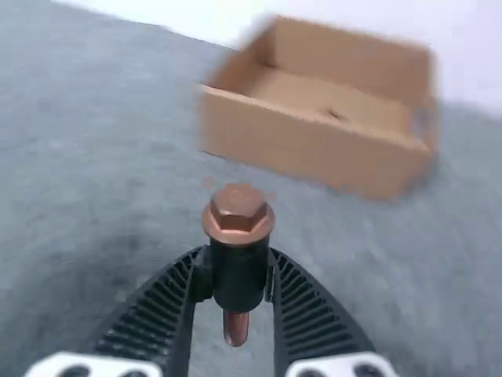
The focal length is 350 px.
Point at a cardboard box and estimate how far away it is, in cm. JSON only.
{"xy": [318, 102], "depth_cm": 39.7}
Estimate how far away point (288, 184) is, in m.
0.310
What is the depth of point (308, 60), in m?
0.431
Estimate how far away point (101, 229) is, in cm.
26.3
